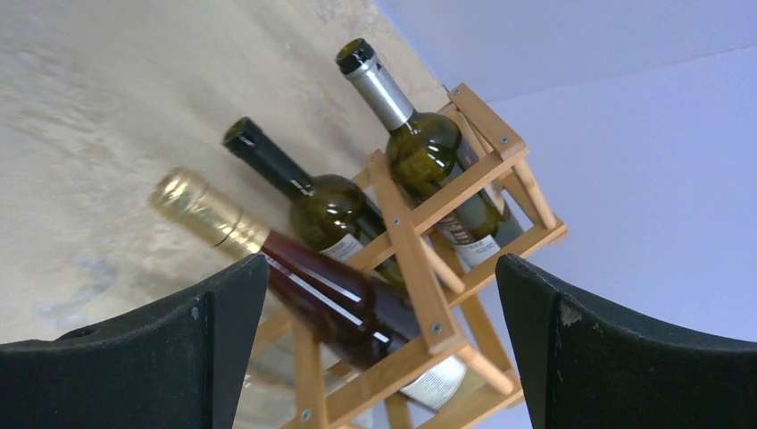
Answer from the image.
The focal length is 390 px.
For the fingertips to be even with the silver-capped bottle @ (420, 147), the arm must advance 17 cm.
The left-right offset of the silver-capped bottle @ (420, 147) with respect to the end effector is 3 cm to the right.
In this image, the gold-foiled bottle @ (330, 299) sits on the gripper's left.
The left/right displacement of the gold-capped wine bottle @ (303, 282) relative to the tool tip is 5 cm to the left.
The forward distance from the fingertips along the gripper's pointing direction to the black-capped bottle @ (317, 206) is 13 cm.
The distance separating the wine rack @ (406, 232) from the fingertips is 15 cm.
